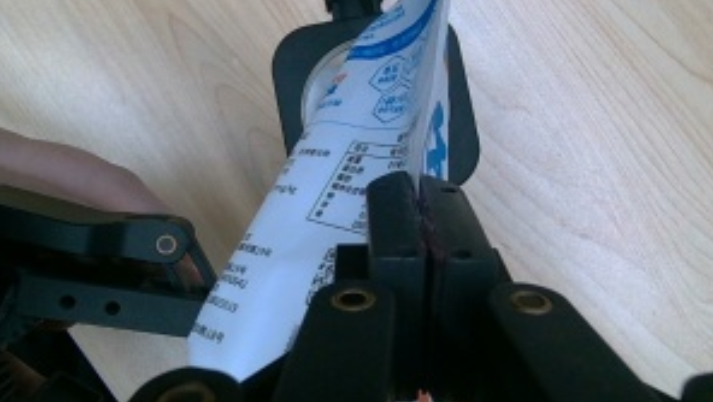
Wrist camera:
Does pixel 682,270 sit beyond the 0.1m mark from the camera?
yes

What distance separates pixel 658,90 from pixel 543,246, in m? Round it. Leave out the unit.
0.11

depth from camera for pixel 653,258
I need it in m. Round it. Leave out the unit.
0.28

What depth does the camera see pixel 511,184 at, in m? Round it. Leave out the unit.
0.28

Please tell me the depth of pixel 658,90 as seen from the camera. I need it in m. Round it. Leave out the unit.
0.29

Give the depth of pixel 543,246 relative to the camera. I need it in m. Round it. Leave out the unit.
0.28

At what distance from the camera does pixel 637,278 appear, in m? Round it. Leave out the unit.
0.28

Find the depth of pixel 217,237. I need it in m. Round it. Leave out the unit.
0.28

